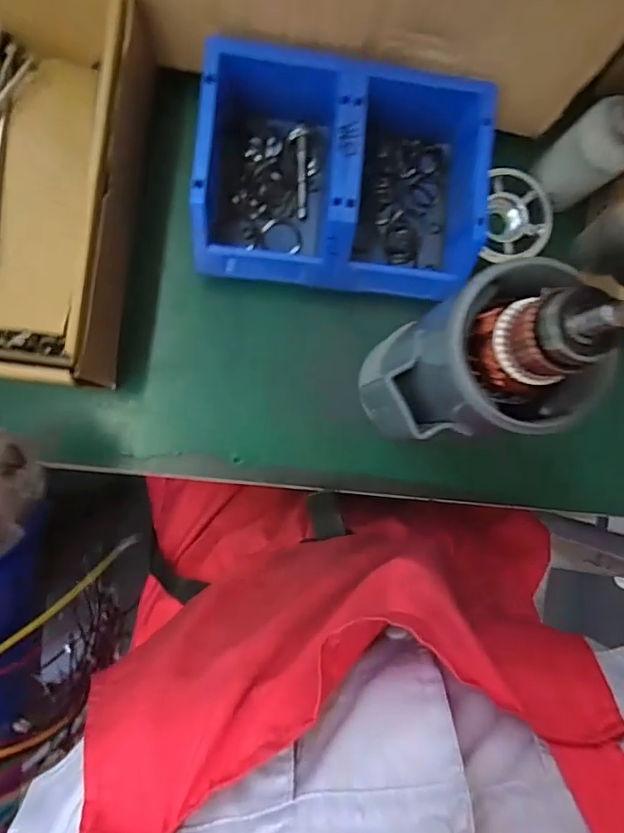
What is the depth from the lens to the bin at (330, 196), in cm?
41.0
